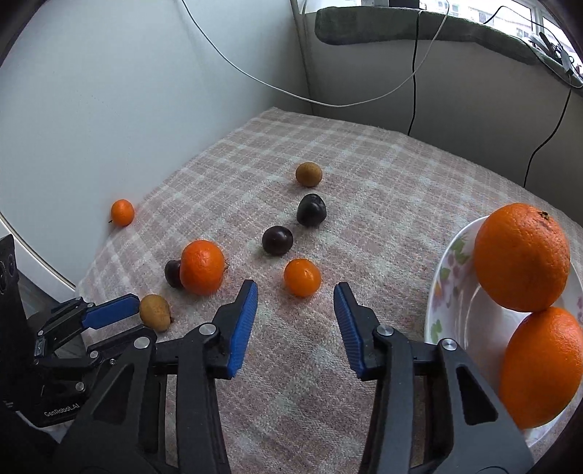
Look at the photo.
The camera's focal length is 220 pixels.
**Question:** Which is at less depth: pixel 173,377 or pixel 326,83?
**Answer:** Pixel 173,377

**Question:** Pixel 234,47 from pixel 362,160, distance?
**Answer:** 29.2 centimeters

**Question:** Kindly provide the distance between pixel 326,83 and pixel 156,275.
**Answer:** 46.9 centimeters

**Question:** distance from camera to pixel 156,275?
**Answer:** 18.3 centimeters

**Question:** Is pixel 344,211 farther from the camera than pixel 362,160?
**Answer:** No

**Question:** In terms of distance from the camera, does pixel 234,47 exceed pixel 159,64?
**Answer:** Yes

